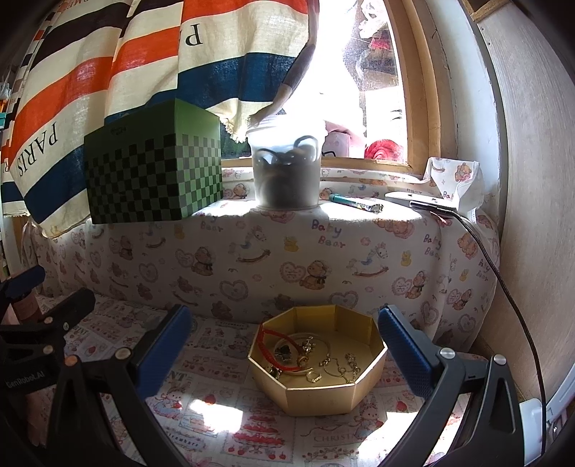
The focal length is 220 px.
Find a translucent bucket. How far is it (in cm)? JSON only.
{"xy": [286, 144], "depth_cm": 21.4}
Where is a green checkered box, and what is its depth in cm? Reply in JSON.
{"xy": [152, 164], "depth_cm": 19.4}
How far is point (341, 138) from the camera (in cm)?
38.1
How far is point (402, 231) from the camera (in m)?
0.213
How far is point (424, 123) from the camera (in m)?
0.307
